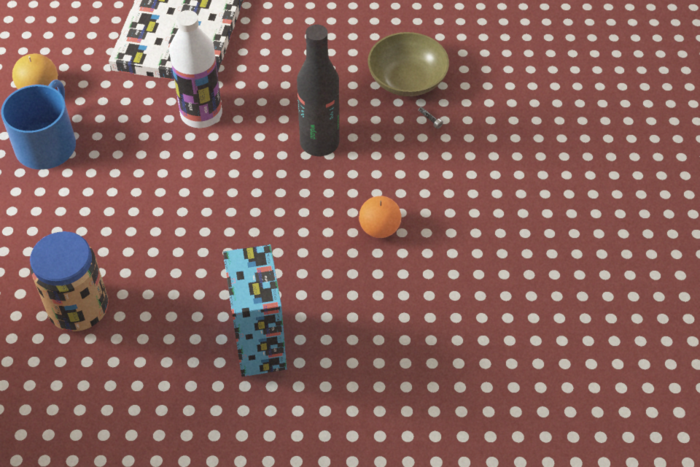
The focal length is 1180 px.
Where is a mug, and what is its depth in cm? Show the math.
Location: (37, 115)
Edge pixels: (29, 85), (47, 168)
Span in pixels = √((47 − 29)² + (168 − 85)²) = 85 px
True span ≈ 12.5 cm
Distance = focal length × true span / span in pixels = 1180 × 12.5 / 85 = 173.5 cm
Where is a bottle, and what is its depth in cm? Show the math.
Location: (318, 96)
Edge pixels: (297, 90), (338, 90)
Span in pixels = 338 − 297 = 41 px
True span ≈ 5.8 cm
Distance = focal length × true span / span in pixels = 1180 × 5.8 / 41 = 166.9 cm
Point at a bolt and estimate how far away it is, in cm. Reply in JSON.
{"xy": [432, 118], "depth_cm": 179.7}
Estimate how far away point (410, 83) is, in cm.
184.7
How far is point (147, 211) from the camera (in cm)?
170.7
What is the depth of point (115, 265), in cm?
165.3
